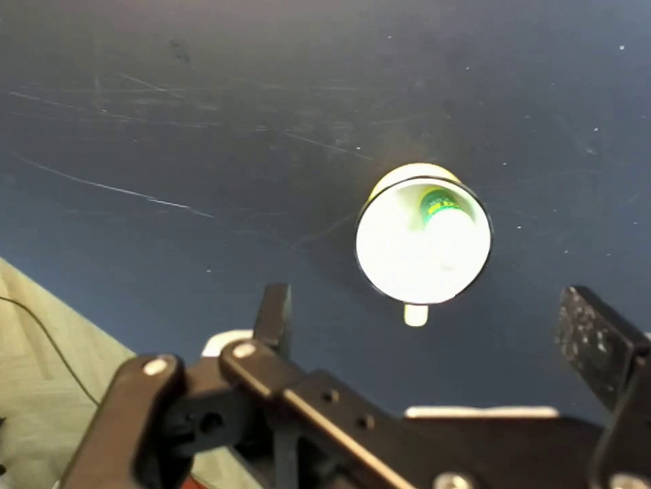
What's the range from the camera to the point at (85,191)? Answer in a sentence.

It's about 465 millimeters away.

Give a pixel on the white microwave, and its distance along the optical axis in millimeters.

I'd need a view that shows the white microwave, and this one doesn't.

